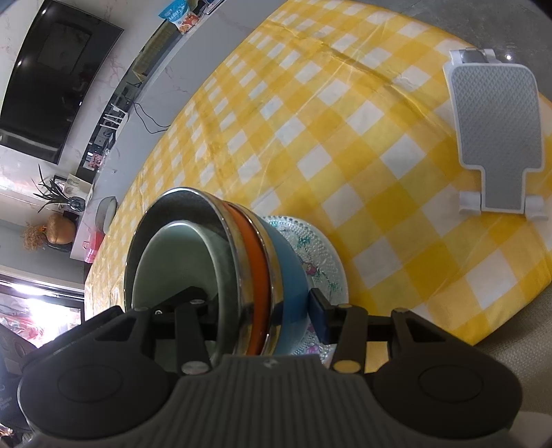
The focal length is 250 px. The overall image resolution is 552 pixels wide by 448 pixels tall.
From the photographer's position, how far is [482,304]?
4.60 inches

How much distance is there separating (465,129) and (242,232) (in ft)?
0.47

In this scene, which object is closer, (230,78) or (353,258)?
(353,258)

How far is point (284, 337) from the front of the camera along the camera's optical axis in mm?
113

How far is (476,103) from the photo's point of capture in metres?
0.10

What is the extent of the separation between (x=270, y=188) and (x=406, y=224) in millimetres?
141

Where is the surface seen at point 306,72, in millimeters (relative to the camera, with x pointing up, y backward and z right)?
(194, -270, 42)

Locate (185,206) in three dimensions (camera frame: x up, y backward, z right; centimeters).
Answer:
(1.5, -14.5, -5.0)

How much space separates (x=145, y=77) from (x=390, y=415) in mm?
2026

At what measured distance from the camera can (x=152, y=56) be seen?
133.6cm

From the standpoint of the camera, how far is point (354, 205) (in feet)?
0.65

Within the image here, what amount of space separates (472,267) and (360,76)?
0.20 meters

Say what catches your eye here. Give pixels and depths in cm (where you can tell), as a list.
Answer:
- blue bowl (293, 292): 11.9 cm
- grey-and-white stand (497, 138)

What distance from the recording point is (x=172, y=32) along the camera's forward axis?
1.25 m

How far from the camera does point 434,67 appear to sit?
0.540 ft

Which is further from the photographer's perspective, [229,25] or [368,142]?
[229,25]

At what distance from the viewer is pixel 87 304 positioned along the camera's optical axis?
73.3cm

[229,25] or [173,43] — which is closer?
[229,25]
